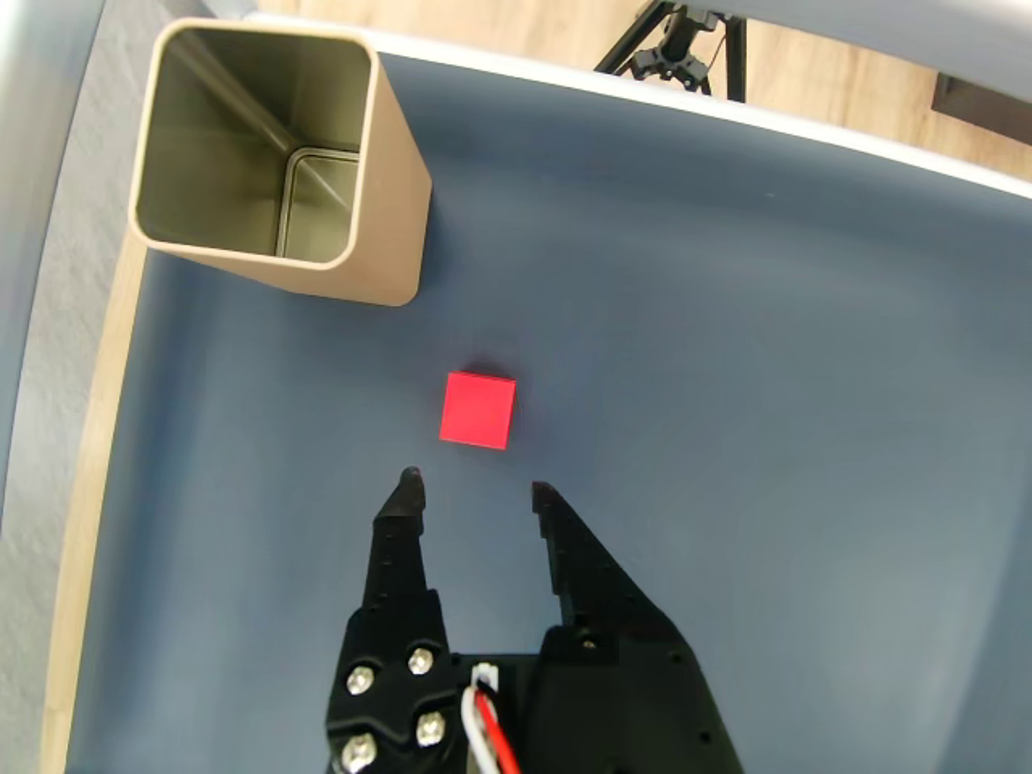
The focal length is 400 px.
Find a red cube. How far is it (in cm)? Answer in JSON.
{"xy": [492, 394], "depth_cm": 16.9}
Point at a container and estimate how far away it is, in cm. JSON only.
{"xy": [281, 176], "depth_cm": 18.5}
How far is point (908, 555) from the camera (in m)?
0.20
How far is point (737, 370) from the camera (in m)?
0.20
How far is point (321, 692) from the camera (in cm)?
21.6
